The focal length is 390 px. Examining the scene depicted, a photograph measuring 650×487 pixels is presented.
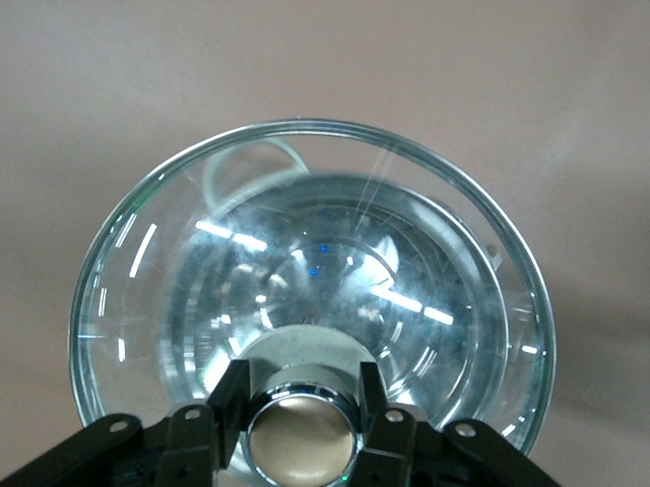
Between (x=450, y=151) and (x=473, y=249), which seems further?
(x=450, y=151)

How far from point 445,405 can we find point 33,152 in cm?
42.7

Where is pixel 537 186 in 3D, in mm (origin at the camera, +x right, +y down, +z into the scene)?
(205, -61, 383)

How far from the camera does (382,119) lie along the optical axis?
375 millimetres

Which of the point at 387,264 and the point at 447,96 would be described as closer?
the point at 387,264

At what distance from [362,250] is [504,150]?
8.46 inches

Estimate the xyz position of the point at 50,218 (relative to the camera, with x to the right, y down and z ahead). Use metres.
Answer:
(-0.274, -0.029, 0.385)

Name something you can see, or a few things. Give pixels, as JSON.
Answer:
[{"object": "glass lid", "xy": [304, 274]}]

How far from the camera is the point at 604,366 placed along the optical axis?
0.41 m

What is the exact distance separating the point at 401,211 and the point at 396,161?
111mm

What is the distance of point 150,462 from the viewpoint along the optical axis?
10.4cm

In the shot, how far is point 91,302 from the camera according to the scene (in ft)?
0.66

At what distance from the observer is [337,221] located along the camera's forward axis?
24.8 cm

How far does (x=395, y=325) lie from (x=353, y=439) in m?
0.14

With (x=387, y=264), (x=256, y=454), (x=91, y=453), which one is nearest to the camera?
(x=91, y=453)

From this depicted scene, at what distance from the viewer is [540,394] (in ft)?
0.68

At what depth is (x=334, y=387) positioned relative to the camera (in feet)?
0.46

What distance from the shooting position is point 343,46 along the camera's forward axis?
1.204ft
